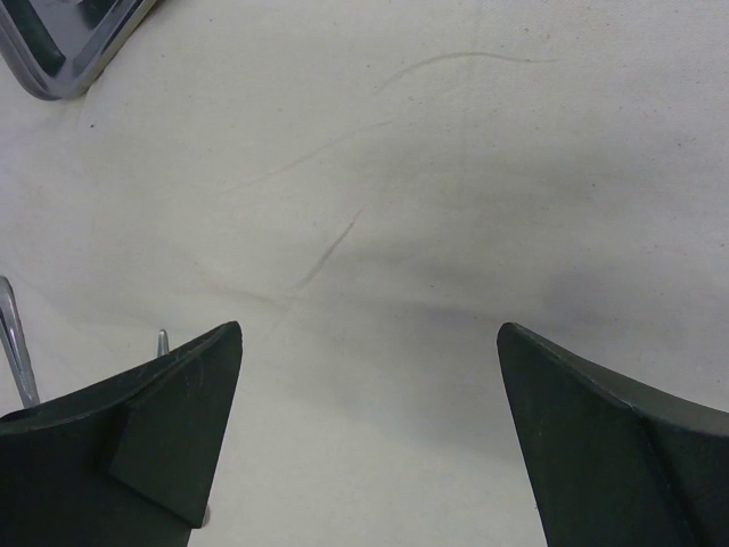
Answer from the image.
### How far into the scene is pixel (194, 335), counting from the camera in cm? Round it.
25 cm

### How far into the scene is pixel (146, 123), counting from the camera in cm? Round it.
22 cm

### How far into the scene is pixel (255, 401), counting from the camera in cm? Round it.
24 cm

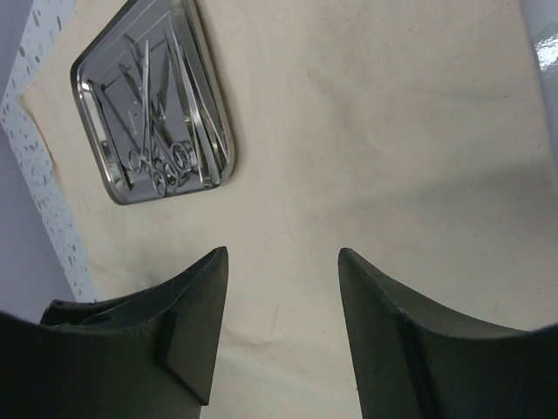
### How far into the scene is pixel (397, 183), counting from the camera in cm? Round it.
19 cm

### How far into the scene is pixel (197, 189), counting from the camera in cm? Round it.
30 cm

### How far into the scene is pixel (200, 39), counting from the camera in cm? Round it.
25 cm

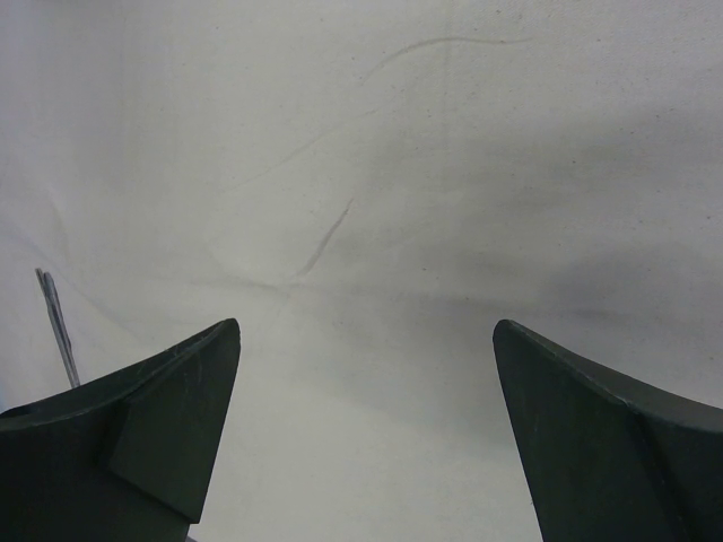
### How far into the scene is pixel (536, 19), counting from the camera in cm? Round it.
14 cm

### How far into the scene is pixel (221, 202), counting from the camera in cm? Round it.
23 cm

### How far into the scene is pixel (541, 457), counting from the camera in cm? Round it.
11 cm

